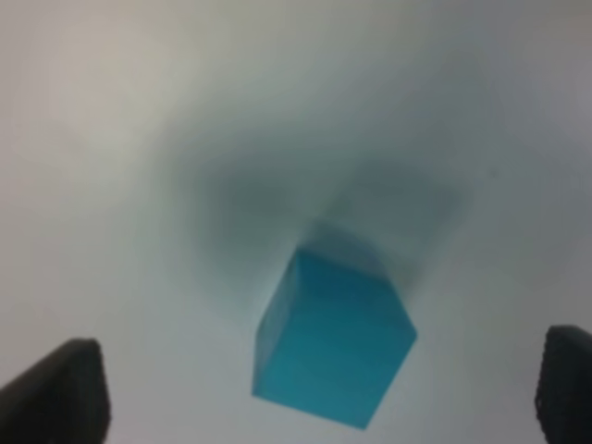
Range to the blue cube @ (336, 338) (centimeters)?
Answer: 16
Which sits further from the lens, point (333, 240) or point (549, 343)?
Answer: point (333, 240)
Looking at this photo, what's the depth of point (406, 56) (centimeters)?
Answer: 17
